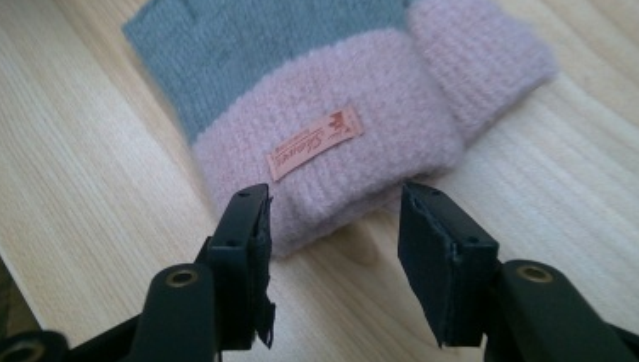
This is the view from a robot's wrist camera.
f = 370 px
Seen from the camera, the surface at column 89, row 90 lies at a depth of 159 millimeters.
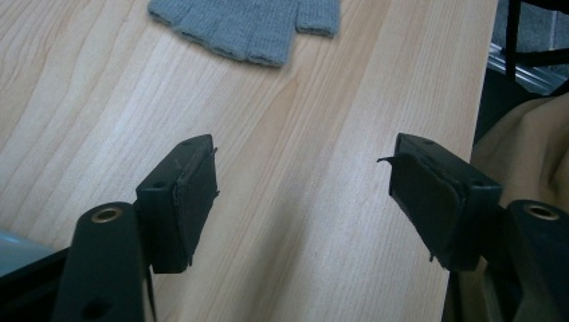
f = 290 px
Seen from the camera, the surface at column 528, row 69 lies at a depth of 1073 millimeters.
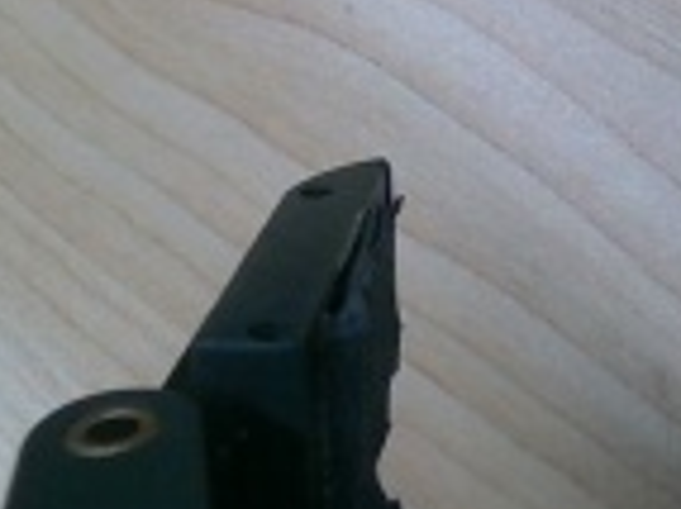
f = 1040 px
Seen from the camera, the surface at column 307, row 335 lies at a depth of 72 millimeters.
